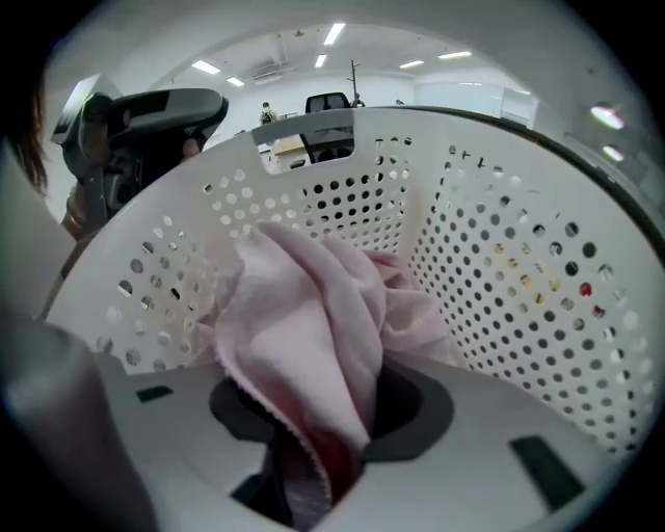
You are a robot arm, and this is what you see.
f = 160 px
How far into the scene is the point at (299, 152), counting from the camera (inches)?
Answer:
About 44.0 inches.
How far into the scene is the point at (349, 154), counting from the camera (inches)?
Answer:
About 43.9 inches.
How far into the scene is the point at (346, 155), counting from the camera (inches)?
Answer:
About 44.1 inches.
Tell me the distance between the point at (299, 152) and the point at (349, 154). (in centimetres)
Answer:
I get 41.5 centimetres.
